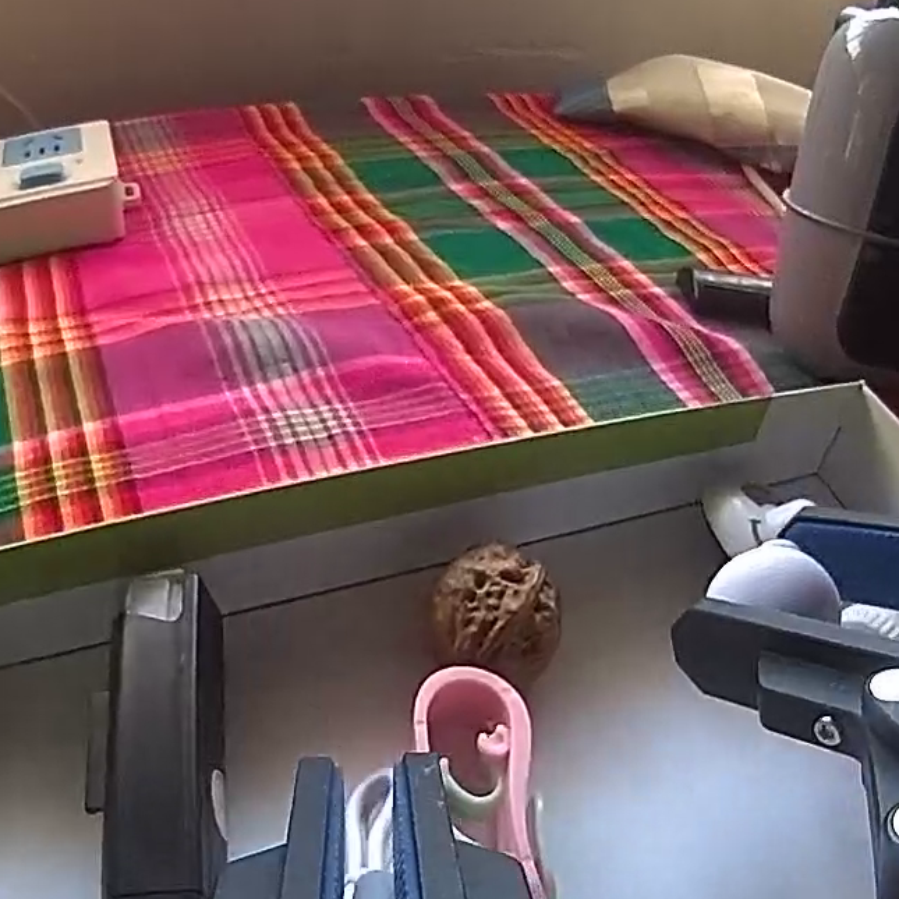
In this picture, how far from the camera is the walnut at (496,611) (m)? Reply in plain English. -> Along the camera's viewing axis, the walnut at (496,611) is 0.160 m out.
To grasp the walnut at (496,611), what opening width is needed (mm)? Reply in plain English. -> The width across the walnut at (496,611) works out to 26 mm.
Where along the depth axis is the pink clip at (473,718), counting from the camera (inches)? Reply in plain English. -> Along the camera's viewing axis, the pink clip at (473,718) is 6.1 in out.
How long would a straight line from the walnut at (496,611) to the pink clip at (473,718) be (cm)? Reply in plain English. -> From the walnut at (496,611) to the pink clip at (473,718) it is 2.1 cm.
